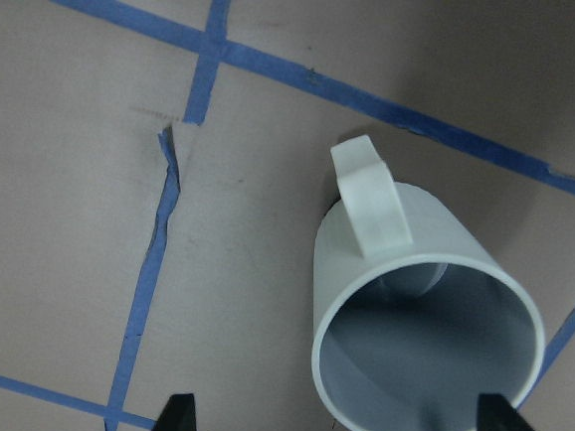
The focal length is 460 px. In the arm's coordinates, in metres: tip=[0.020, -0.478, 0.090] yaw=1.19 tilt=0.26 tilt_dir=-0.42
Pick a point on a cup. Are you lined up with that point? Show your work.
Cup: at (426, 327)
Spot straight below the gripper: (330, 380)
Error right in the picture ≈ 0.053 m
Error up in the picture ≈ -0.017 m (measured in the arm's xy plane; from this camera angle, the point appears above the landing spot)
Picture right, in the arm's axes = (cos(yaw), sin(yaw)) = (cos(1.19), sin(1.19)) = (0.372, 0.928)
Picture up, in the arm's axes = (-sin(yaw), cos(yaw)) = (-0.928, 0.372)
Move = error right · picture right + error up · picture up = 0.053 · (0.372, 0.928) + (-0.017) · (-0.928, 0.372) = (0.035, 0.043) m
New position = tip + move = (0.020, -0.478) + (0.035, 0.043) = (0.055, -0.435) m
Distance to move = √(0.035² + 0.043²) = 0.055 m
Lined up (within 0.02 m)? 0.055 ≥ 0.02, so no
